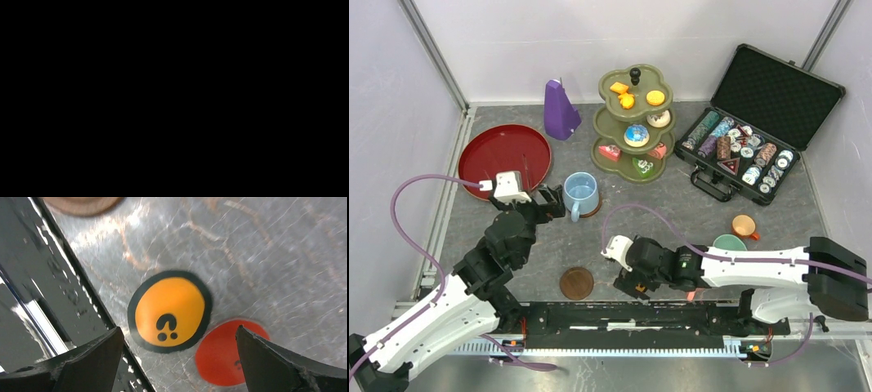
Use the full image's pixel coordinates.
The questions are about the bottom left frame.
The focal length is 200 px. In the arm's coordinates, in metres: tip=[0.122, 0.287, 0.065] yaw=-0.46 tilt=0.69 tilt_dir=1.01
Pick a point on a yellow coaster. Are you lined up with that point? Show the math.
Yellow coaster: at (170, 311)
Spot straight below the gripper: (175, 314)
Error right in the picture ≈ -0.005 m
Error up in the picture ≈ 0.004 m
Picture right, in the arm's axes = (cos(yaw), sin(yaw)) = (cos(-0.46), sin(-0.46)) = (0.896, -0.444)
Picture up, in the arm's axes = (-sin(yaw), cos(yaw)) = (0.444, 0.896)
Move = error right × picture right + error up × picture up = -0.005 × (0.896, -0.444) + 0.004 × (0.444, 0.896) = (-0.003, 0.006) m
Target = tip + move = (0.122, 0.287) + (-0.003, 0.006) = (0.119, 0.293) m
Distance to move = √((-0.003)² + 0.006²) = 0.007 m
Lined up (within 0.02 m)? 0.007 < 0.02, so yes
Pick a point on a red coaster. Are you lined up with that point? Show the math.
Red coaster: at (229, 352)
Spot straight below the gripper: (175, 314)
Error right in the picture ≈ 0.060 m
Error up in the picture ≈ -0.044 m
Picture right, in the arm's axes = (cos(yaw), sin(yaw)) = (cos(-0.46), sin(-0.46)) = (0.896, -0.444)
Picture up, in the arm's axes = (-sin(yaw), cos(yaw)) = (0.444, 0.896)
Move = error right × picture right + error up × picture up = 0.060 × (0.896, -0.444) + (-0.044) × (0.444, 0.896) = (0.034, -0.066) m
Target = tip + move = (0.122, 0.287) + (0.034, -0.066) = (0.156, 0.221) m
Distance to move = √(0.034² + (-0.066)²) = 0.074 m
Lined up (within 0.02 m)? 0.074 ≥ 0.02, so no
